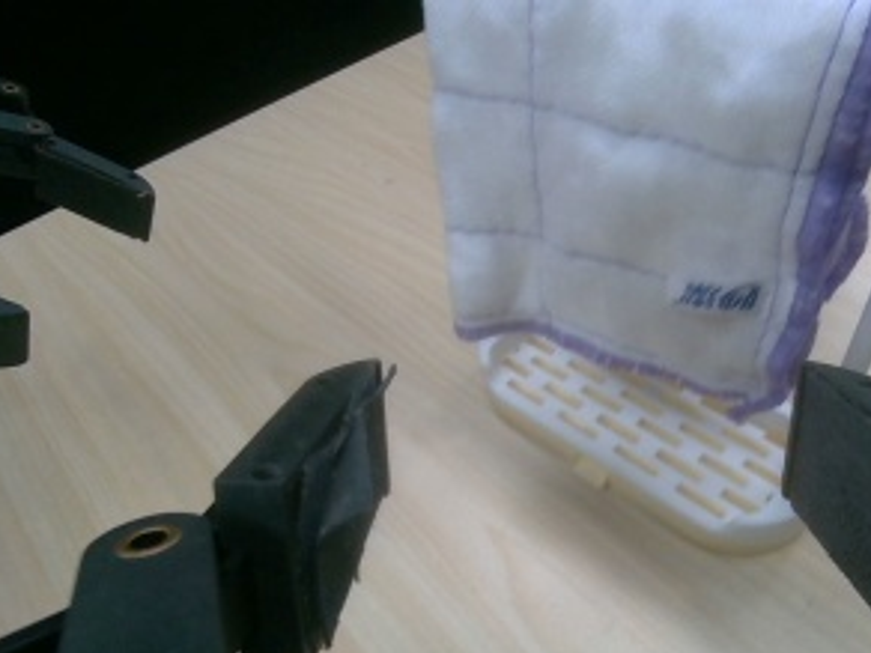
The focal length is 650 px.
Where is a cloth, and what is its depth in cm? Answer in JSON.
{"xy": [657, 126], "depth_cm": 16.1}
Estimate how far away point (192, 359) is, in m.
0.370
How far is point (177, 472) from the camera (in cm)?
32.0
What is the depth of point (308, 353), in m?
0.365
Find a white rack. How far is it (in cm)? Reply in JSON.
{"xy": [651, 442], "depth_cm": 28.5}
